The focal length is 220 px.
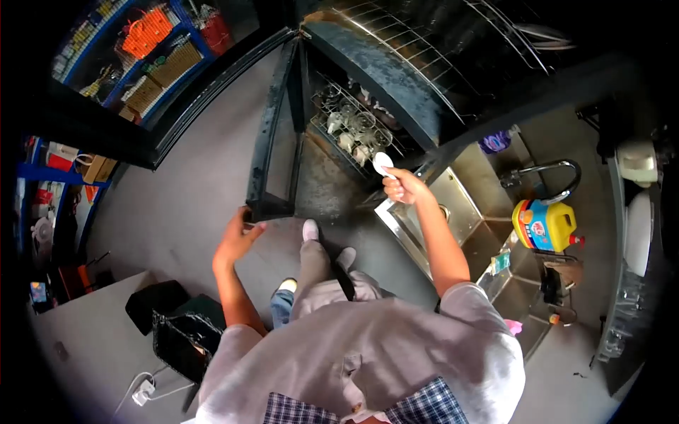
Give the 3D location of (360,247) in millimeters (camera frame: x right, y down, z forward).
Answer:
(89, 209, 1397)

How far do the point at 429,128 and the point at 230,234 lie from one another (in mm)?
494

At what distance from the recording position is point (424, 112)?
0.46 meters

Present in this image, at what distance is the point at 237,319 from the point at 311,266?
495mm

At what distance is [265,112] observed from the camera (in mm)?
447

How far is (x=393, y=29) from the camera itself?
437 mm

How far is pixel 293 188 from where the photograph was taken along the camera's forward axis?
1234 mm

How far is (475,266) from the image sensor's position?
75.7cm

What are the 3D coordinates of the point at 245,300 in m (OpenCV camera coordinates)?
(-0.201, 0.170, 0.377)

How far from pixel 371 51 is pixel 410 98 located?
0.548 feet

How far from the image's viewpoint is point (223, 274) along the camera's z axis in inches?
14.22

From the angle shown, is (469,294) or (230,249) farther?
(230,249)

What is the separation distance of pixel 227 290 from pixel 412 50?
29.62 inches

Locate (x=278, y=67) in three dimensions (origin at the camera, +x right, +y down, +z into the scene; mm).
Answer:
(-176, -381, 448)

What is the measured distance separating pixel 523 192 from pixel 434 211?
1.854ft

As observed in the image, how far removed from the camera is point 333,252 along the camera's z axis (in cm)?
137.8

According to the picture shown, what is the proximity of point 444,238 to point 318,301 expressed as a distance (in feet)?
1.14

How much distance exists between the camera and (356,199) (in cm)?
135.4

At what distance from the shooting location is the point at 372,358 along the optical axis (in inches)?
9.07
